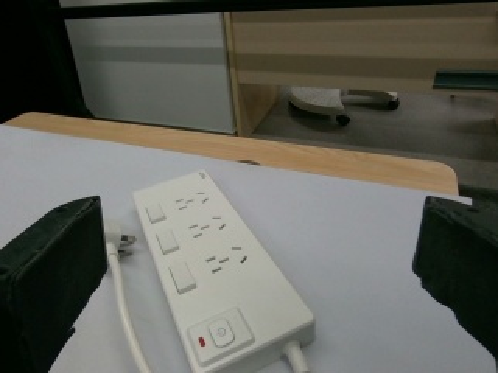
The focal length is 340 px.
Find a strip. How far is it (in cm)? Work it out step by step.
Pixel: (218, 263)
Endpoints: (168, 299), (274, 262)
Apparent size = √((274 − 168)² + (299 − 262)²) = 112 px
True size ≈ 8.4 cm
Distance = focal length × true size ÷ apparent size = 340 × 8.4 ÷ 112 = 25.5 cm
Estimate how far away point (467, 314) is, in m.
0.077
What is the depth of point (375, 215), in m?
0.329
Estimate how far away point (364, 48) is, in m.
1.289
